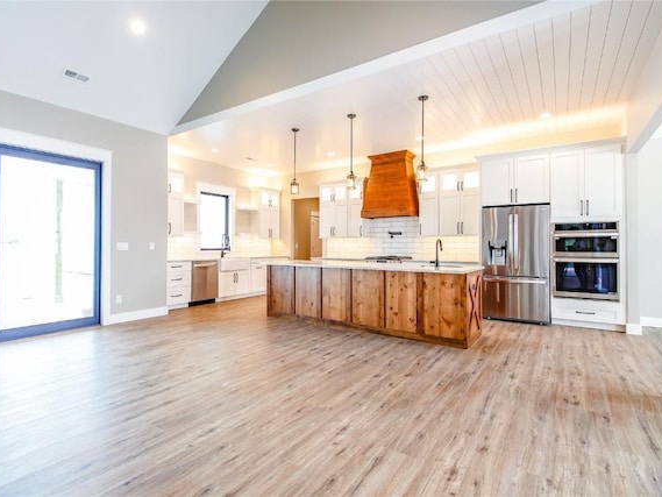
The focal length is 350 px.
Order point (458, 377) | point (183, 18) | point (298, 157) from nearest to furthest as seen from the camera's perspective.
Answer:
point (458, 377), point (183, 18), point (298, 157)

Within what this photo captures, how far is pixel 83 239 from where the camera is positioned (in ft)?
16.0

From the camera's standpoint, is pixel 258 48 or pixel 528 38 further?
pixel 258 48

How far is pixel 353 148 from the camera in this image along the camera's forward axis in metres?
6.63

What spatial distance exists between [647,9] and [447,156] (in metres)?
4.01

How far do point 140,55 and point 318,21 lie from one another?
229 centimetres

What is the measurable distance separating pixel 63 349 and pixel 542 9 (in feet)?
17.8

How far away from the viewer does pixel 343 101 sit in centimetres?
449

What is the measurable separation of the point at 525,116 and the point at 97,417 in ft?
19.6

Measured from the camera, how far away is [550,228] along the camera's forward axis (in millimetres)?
5162

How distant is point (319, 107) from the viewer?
467cm

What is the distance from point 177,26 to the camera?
4.06m

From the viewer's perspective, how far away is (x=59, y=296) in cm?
468

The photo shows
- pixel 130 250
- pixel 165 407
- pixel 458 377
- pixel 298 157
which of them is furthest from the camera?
pixel 298 157

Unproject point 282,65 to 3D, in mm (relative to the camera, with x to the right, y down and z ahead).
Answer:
(-556, -2061, 3896)

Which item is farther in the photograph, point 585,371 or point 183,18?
point 183,18

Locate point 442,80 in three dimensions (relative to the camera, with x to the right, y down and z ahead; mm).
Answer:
(1251, -1885, 3928)

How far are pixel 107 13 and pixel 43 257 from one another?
3131 mm

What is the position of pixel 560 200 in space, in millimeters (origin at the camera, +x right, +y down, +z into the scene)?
(3341, -698, 5141)

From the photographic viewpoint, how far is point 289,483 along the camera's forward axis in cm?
165

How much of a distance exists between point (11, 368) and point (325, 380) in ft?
9.62

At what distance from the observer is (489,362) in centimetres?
345

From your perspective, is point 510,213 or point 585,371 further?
point 510,213
